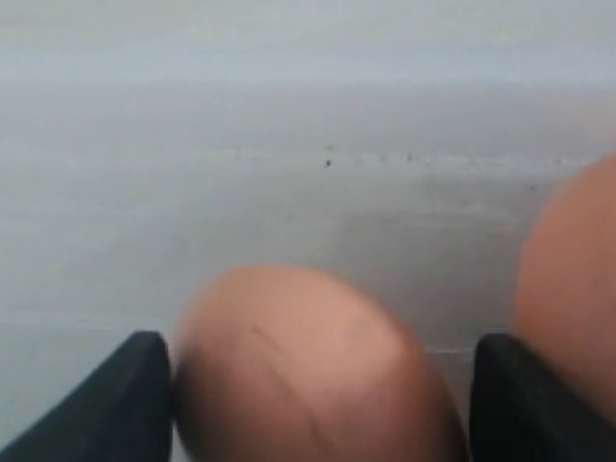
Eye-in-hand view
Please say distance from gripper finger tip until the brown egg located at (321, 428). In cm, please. 1.7 centimetres
